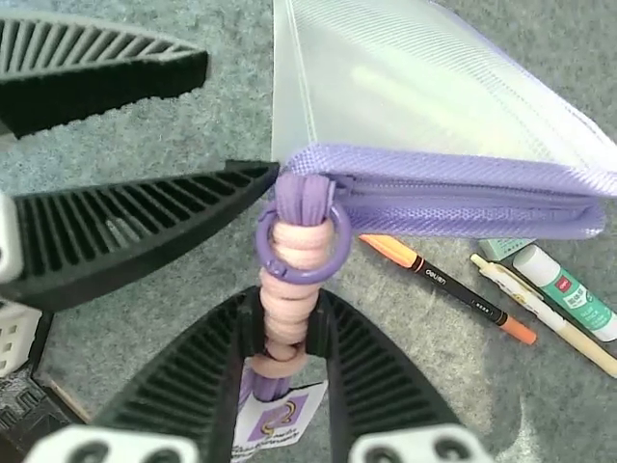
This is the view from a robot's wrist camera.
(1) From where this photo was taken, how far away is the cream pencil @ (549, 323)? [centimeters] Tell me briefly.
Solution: The cream pencil @ (549, 323) appears at a camera distance of 29.2 cm.
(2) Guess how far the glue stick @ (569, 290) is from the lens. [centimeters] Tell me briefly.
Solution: From where the picture was taken, the glue stick @ (569, 290) is about 28.2 cm away.
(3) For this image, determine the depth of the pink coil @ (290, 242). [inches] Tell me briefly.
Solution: The pink coil @ (290, 242) lies at roughly 4.1 in from the camera.
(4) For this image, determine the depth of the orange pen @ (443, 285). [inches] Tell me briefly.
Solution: The depth of the orange pen @ (443, 285) is 11.2 in.
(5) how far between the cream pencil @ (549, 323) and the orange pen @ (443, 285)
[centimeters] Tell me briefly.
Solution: The distance from the cream pencil @ (549, 323) to the orange pen @ (443, 285) is 7.8 cm.
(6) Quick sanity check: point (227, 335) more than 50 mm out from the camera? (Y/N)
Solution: Y.
